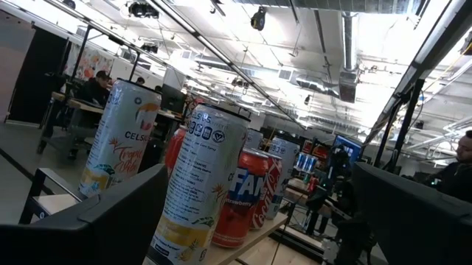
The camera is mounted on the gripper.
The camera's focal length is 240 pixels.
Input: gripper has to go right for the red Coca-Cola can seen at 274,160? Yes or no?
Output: yes
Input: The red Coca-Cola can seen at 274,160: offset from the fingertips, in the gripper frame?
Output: 1.8 inches to the right, 4.3 inches down and 9.4 inches forward
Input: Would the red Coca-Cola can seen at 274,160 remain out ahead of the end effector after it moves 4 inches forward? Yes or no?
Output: yes
